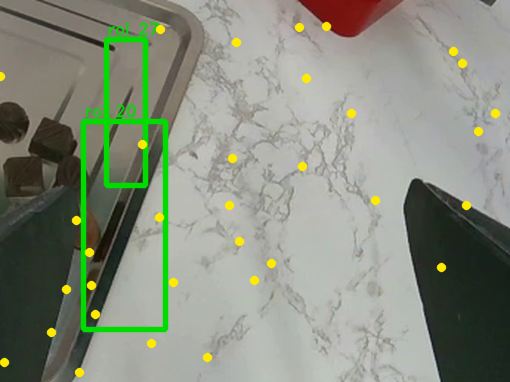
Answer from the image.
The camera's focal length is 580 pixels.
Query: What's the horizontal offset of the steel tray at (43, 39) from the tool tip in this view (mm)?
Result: left by 168 mm
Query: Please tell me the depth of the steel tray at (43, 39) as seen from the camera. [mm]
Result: 490 mm
